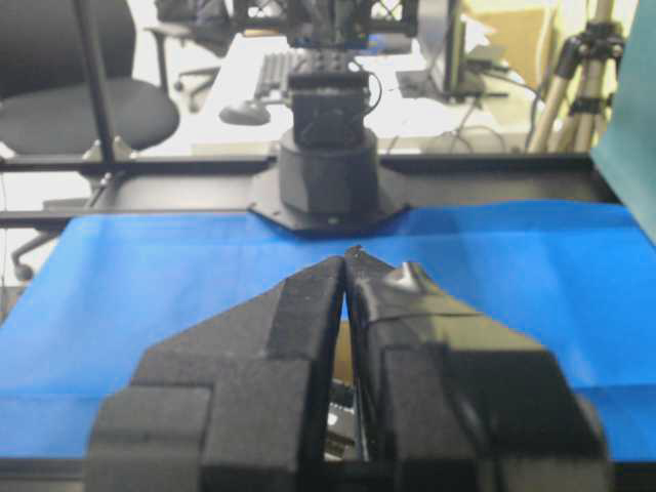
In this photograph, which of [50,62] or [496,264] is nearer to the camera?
[496,264]

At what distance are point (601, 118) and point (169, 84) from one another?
1.501m

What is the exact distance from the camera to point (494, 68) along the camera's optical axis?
4.654 feet

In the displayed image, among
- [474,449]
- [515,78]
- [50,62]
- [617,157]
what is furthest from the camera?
[50,62]

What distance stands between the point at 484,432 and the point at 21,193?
1.030 meters

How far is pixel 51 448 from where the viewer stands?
50.7 centimetres

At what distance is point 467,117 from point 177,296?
0.725 meters

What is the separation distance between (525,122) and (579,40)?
205 millimetres

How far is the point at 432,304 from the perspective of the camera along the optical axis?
11.3cm

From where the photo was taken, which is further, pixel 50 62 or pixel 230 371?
pixel 50 62

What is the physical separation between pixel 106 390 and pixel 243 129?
73.3 cm

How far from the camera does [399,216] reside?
32.00 inches

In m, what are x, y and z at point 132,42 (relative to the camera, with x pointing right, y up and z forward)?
(-0.614, 0.680, 2.126)

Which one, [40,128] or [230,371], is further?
[40,128]

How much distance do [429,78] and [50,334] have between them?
39.00 inches

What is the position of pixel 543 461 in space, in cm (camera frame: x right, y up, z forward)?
(2.6, -2.4, 7.8)

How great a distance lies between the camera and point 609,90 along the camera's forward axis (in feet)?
3.434

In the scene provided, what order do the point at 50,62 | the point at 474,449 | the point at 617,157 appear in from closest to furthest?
the point at 474,449, the point at 617,157, the point at 50,62

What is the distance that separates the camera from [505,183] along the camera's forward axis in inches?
35.81

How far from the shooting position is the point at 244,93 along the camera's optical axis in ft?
4.387

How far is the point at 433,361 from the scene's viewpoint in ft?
0.297

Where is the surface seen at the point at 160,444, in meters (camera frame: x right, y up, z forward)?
(-0.020, -0.022, 0.079)

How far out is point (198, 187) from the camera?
91.5cm
